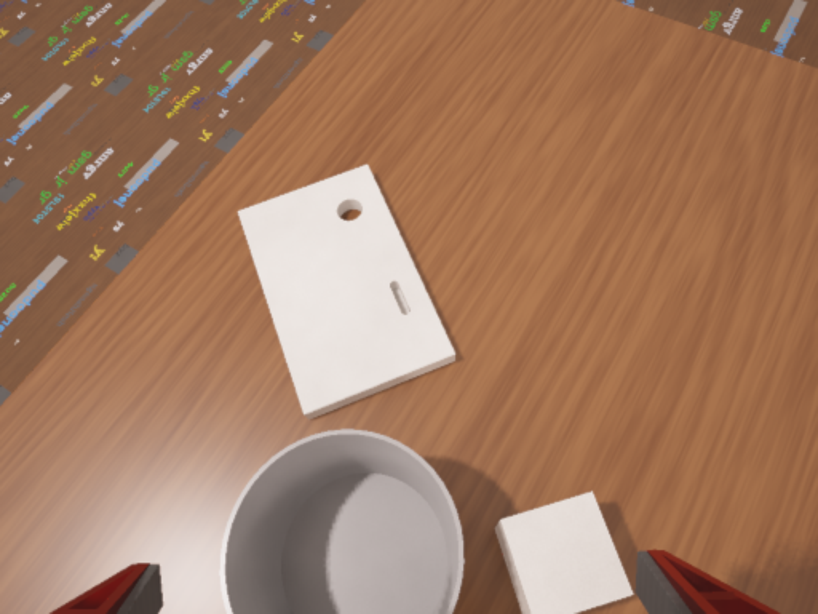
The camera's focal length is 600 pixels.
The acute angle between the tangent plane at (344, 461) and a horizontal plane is 85°.
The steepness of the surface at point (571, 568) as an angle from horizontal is 0°.
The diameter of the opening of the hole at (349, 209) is 0.015 m.
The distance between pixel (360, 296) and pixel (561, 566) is 0.160 m.
